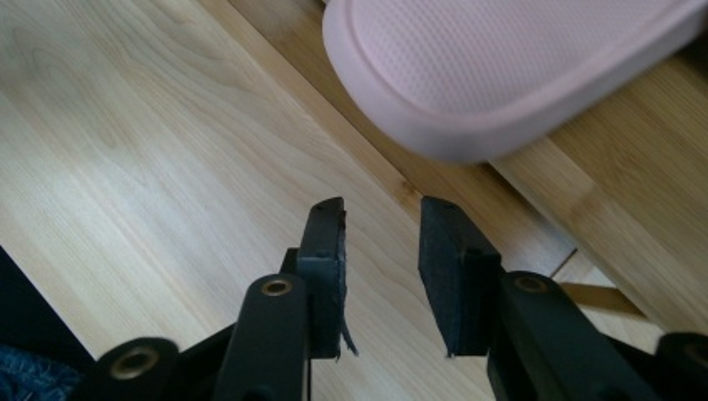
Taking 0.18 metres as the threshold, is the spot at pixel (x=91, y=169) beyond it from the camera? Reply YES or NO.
YES
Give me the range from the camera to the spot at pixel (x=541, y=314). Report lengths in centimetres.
6.4 centimetres
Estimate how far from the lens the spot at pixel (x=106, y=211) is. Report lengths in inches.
12.7 inches
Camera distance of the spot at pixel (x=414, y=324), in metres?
0.313 metres
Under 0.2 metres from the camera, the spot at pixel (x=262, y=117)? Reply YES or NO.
NO
